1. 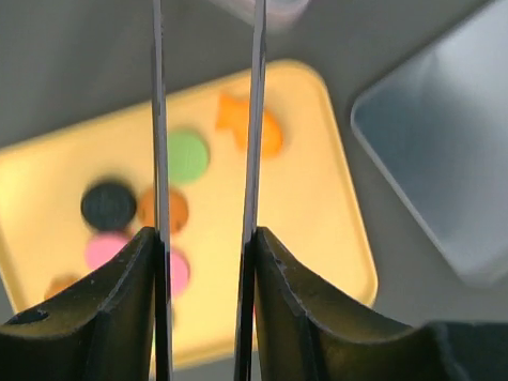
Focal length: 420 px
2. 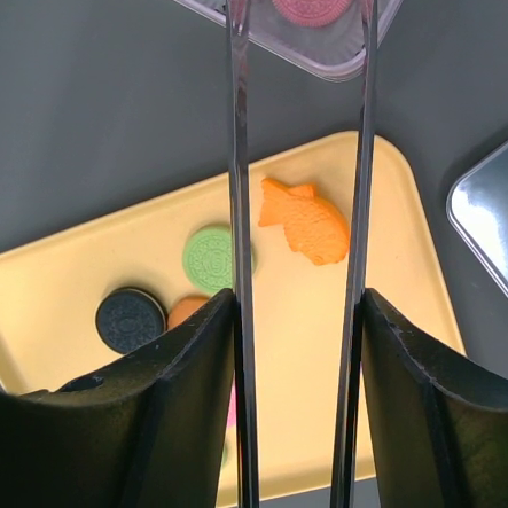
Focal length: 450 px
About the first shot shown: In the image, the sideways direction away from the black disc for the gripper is right.
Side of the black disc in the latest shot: left.
